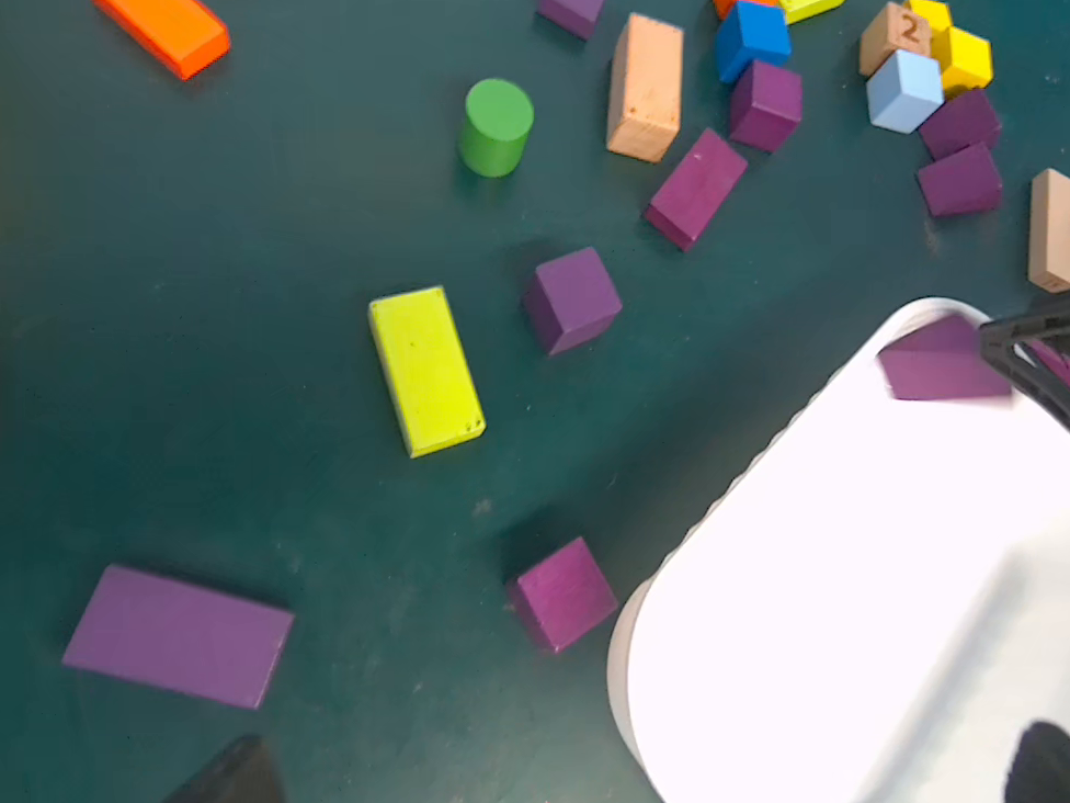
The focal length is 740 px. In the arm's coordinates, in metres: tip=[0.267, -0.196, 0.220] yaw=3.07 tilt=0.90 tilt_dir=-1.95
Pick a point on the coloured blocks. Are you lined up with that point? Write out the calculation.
Coloured blocks: at (752, 38)
Where the gripper would land if it went straight down: (441, 674)
Gap right in the image ≈ 0.127 m
Gap up in the image ≈ 0.286 m
Image right, in the arm's axes = (cos(yaw), sin(yaw)) = (cos(3.07), sin(3.07)) = (-0.997, 0.072)
Image up, in the arm's axes = (-sin(yaw), cos(yaw)) = (-0.072, -0.997)
Move = gap right × image right + gap up × image up = 0.127 × (-0.997, 0.072) + 0.286 × (-0.072, -0.997) = (-0.147, -0.276) m
New position = tip + move = (0.267, -0.196) + (-0.147, -0.276) = (0.120, -0.472) m
Length of the move = √((-0.147)² + (-0.276)²) = 0.313 m
Lined up (within 0.02 m)? 0.313 ≥ 0.02, so no
